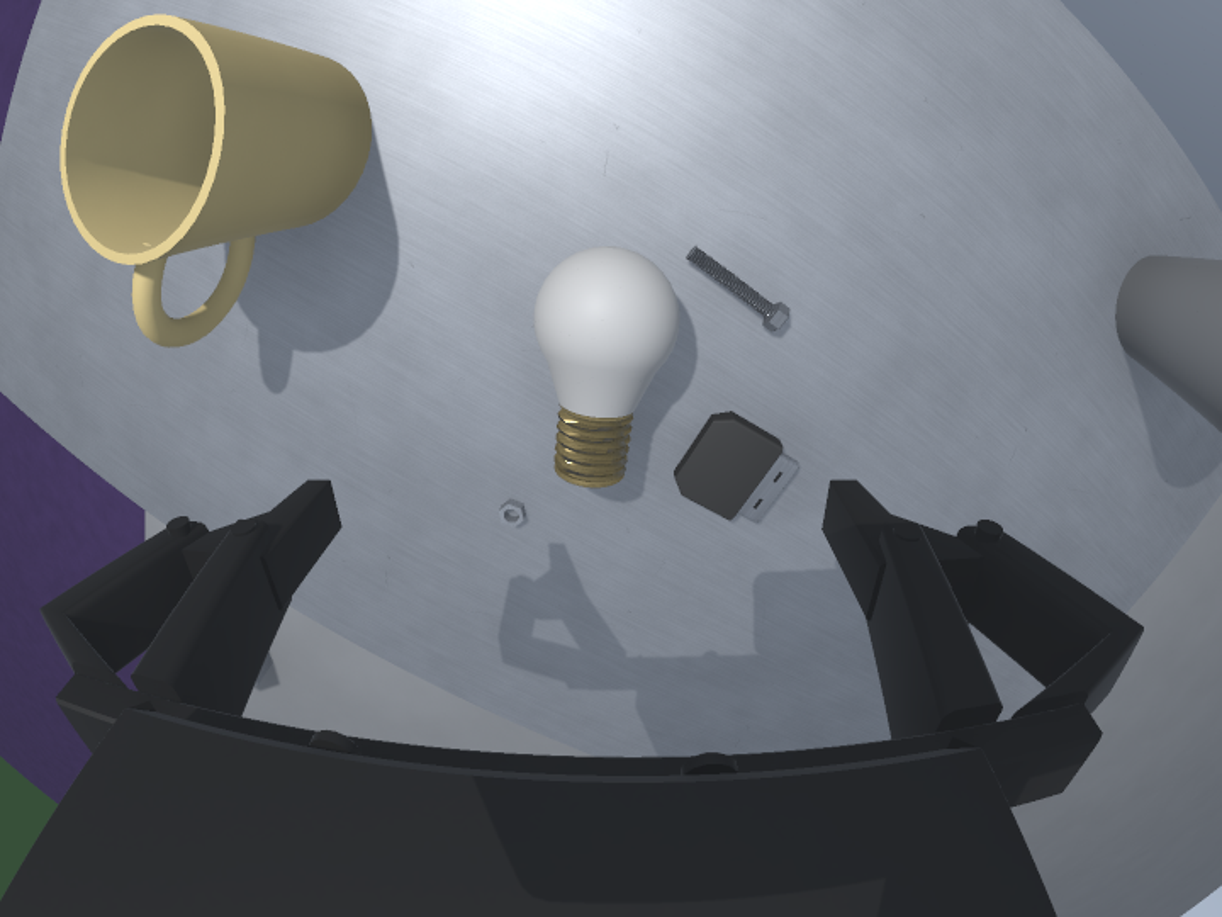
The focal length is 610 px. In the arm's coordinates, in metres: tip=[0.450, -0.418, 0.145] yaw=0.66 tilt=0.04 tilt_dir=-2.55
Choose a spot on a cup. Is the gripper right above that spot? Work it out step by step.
Cup: at (1177, 326)
Where the gripper would land: (604, 374)
Gap right in the image ~ 0.211 m
Gap up in the image ~ 0.031 m
Image right, in the arm's axes = (cos(yaw), sin(yaw)) = (cos(0.66), sin(0.66)) = (0.790, 0.613)
Image up, in the arm's axes = (-sin(yaw), cos(yaw)) = (-0.613, 0.790)
Move = gap right * image right + gap up * image up = 0.211 * (0.790, 0.613) + 0.031 * (-0.613, 0.790) = (0.148, 0.154) m
Target = tip + move = (0.450, -0.418) + (0.148, 0.154) = (0.598, -0.264) m
Distance to move = sqrt(0.148**2 + 0.154**2) = 0.214 m
Lined up (within 0.02 m)? 0.214 >= 0.02, so no
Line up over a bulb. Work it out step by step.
Bulb: at (603, 354)
Where the gripper would land: (604, 374)
Gap right in the image ~ 0.000 m
Gap up in the image ~ 0.006 m
Image right, in the arm's axes = (cos(yaw), sin(yaw)) = (cos(0.66), sin(0.66)) = (0.790, 0.613)
Image up, in the arm's axes = (-sin(yaw), cos(yaw)) = (-0.613, 0.790)
Move = gap right * image right + gap up * image up = 0.000 * (0.790, 0.613) + 0.006 * (-0.613, 0.790) = (-0.004, 0.005) m
Target = tip + move = (0.450, -0.418) + (-0.004, 0.005) = (0.446, -0.413) m
Distance to move = sqrt((-0.004)**2 + 0.005**2) = 0.006 m
Lined up to begin with (within 0.02 m)? 0.006 < 0.02, so yes
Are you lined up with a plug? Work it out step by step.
Plug: at (734, 467)
Where the gripper would land: (604, 374)
Gap right in the image ~ 0.046 m
Gap up in the image ~ -0.046 m
Image right, in the arm's axes = (cos(yaw), sin(yaw)) = (cos(0.66), sin(0.66)) = (0.790, 0.613)
Image up, in the arm's axes = (-sin(yaw), cos(yaw)) = (-0.613, 0.790)
Move = gap right * image right + gap up * image up = 0.046 * (0.790, 0.613) + (-0.046) * (-0.613, 0.790) = (0.065, -0.008) m
Target = tip + move = (0.450, -0.418) + (0.065, -0.008) = (0.515, -0.426) m
Distance to move = sqrt(0.065**2 + (-0.008)**2) = 0.065 m
Lined up (within 0.02 m)? 0.065 >= 0.02, so no
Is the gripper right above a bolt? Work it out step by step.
Bolt: at (740, 289)
Where the gripper would land: (604, 374)
Gap right in the image ~ 0.045 m
Gap up in the image ~ 0.020 m
Image right, in the arm's axes = (cos(yaw), sin(yaw)) = (cos(0.66), sin(0.66)) = (0.790, 0.613)
Image up, in the arm's axes = (-sin(yaw), cos(yaw)) = (-0.613, 0.790)
Move = gap right * image right + gap up * image up = 0.045 * (0.790, 0.613) + 0.020 * (-0.613, 0.790) = (0.023, 0.043) m
Target = tip + move = (0.450, -0.418) + (0.023, 0.043) = (0.473, -0.375) m
Distance to move = sqrt(0.023**2 + 0.043**2) = 0.049 m
Lined up (within 0.02 m)? 0.049 >= 0.02, so no
